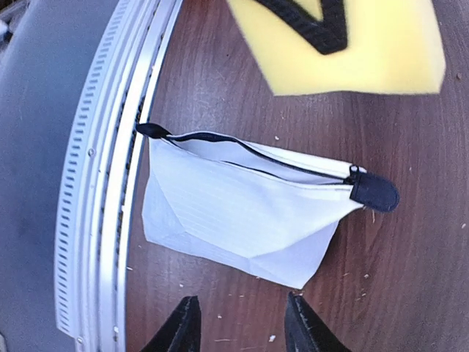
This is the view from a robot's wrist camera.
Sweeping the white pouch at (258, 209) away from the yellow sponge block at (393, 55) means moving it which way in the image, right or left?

Left.

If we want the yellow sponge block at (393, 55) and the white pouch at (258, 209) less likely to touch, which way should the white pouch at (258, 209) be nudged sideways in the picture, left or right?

Left.

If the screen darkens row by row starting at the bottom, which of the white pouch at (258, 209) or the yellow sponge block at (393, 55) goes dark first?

The white pouch.

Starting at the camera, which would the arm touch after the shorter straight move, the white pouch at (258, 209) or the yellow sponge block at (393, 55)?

The yellow sponge block.

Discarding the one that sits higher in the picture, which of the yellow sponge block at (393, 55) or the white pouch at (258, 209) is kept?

The white pouch.

